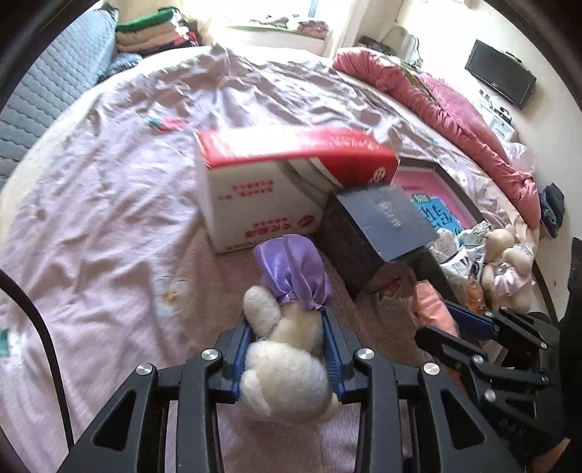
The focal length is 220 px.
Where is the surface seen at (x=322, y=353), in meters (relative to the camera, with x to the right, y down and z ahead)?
(0.016, 0.047, 0.097)

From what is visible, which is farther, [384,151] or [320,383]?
[384,151]

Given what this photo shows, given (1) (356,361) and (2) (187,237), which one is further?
(2) (187,237)

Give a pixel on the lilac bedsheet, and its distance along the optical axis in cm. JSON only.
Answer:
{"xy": [109, 218], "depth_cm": 16.6}

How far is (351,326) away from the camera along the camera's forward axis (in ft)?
0.537

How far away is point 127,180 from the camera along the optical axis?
19.7 centimetres

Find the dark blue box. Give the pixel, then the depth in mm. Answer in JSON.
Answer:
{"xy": [382, 222], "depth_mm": 157}

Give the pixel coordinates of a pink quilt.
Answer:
(454, 105)

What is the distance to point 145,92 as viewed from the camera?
1.043ft

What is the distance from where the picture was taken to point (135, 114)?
0.283 meters

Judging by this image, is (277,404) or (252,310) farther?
(252,310)

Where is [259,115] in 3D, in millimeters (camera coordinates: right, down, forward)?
(-50, -236, 326)

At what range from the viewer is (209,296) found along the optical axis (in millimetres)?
154

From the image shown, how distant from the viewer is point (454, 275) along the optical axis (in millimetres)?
168

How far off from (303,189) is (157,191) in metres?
0.152

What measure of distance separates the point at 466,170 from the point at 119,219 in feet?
2.241

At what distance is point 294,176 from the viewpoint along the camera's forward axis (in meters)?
0.149

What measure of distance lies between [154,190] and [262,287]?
0.572ft

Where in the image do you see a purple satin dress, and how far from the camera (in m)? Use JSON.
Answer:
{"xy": [291, 269], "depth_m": 0.109}

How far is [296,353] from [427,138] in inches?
27.13

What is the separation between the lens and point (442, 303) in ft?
0.440

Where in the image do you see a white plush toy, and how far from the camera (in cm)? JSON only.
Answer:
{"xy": [287, 378], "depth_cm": 7.6}
